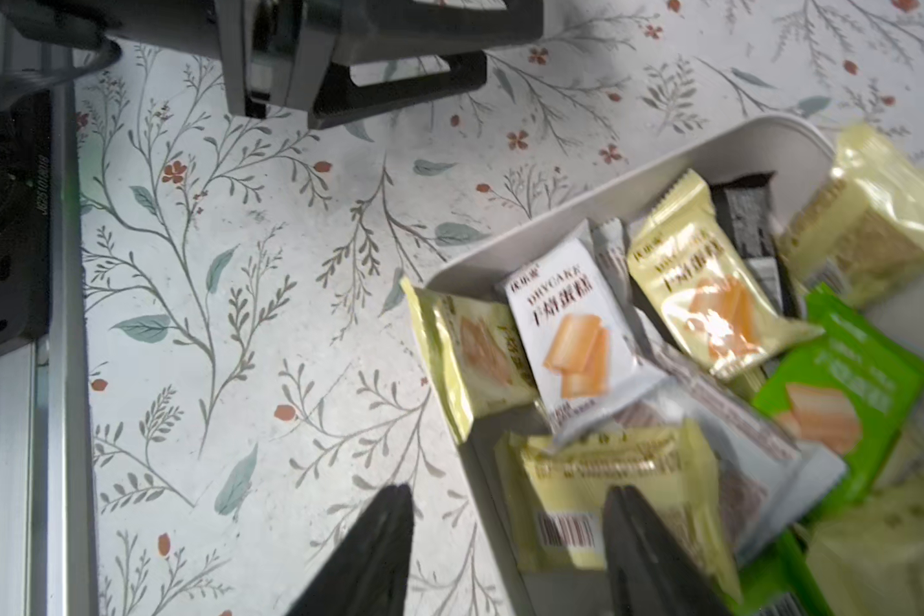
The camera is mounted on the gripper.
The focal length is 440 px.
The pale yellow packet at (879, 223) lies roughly 6.1 in from the fingertips.
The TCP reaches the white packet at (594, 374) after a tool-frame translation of 1.2 in to the right, 0.9 in down and 2.7 in forward.
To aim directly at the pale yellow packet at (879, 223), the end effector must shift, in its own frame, up.
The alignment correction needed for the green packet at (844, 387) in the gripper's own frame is 5.1 in to the right and 1.2 in down.
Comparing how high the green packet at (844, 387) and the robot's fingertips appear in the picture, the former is higher.
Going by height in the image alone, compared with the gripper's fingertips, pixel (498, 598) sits lower.
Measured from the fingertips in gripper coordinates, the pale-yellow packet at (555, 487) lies 0.6 in to the right, 2.2 in down and 1.9 in forward.
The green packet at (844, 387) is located 6.0 in from the end effector's fingertips.
